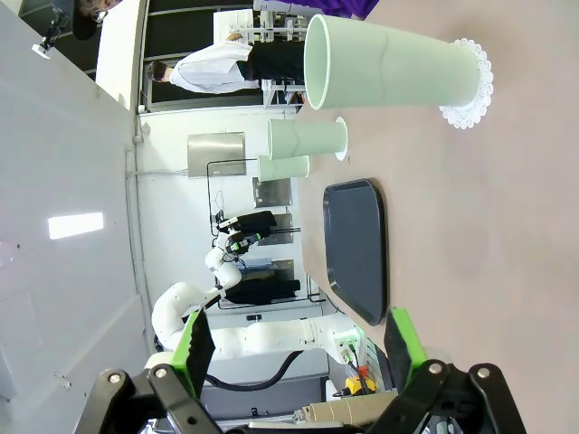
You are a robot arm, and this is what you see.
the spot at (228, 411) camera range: 455 centimetres
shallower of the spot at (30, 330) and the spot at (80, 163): The spot at (30, 330)
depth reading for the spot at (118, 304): 331 centimetres
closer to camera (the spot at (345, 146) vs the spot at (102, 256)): The spot at (345, 146)
